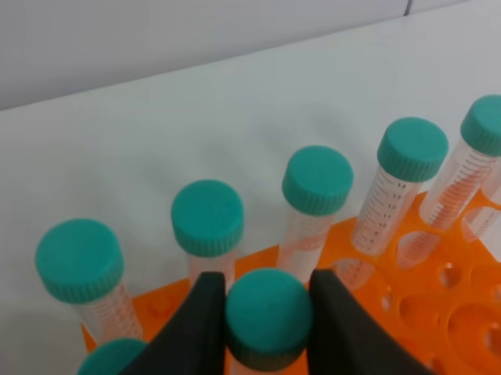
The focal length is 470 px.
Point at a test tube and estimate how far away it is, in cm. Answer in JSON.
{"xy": [268, 312], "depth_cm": 10.5}
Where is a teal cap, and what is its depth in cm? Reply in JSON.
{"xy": [79, 261], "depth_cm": 12.3}
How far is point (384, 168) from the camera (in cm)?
16.3
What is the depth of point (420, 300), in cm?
21.3
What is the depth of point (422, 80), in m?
0.36
